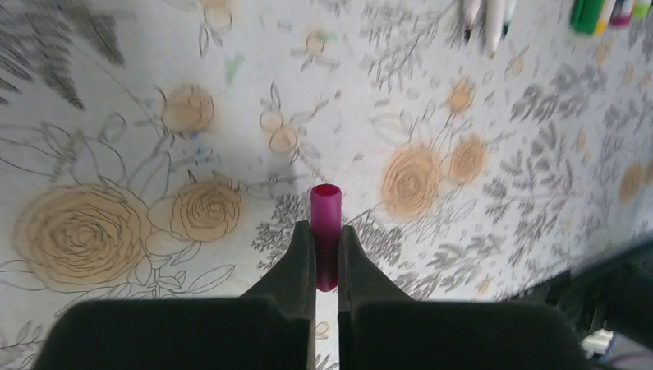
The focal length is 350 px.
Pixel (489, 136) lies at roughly 21 cm from the camera.
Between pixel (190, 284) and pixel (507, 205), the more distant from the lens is pixel (507, 205).
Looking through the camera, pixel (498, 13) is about 18 cm away.
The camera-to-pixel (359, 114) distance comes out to 16 cm.
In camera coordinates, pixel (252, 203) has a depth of 15 cm.
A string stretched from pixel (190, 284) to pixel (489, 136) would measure 18 cm.
